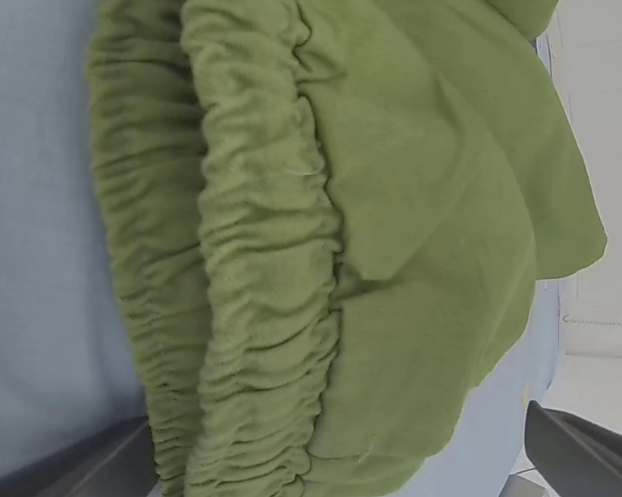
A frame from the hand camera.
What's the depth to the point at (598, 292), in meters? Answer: around 0.740 m
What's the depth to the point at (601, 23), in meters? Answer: around 0.714 m
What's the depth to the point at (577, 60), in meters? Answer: around 0.762 m
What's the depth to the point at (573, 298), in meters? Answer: around 0.777 m
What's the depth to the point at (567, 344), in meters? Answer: around 0.781 m
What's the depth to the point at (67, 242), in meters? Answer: around 0.067 m
